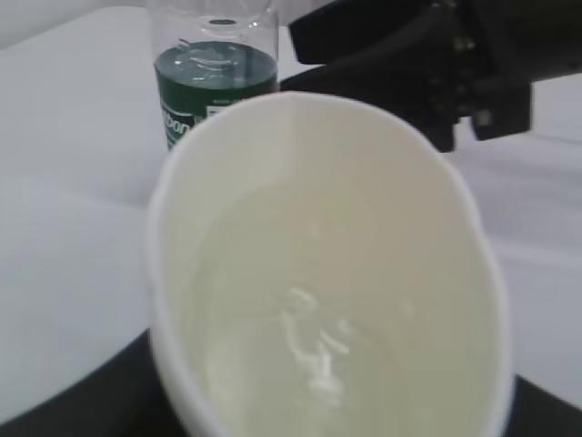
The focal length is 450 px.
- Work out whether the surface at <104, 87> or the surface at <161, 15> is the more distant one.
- The surface at <104, 87>.
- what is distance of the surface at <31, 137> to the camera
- 310 millimetres.
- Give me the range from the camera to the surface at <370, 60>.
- 188 millimetres.
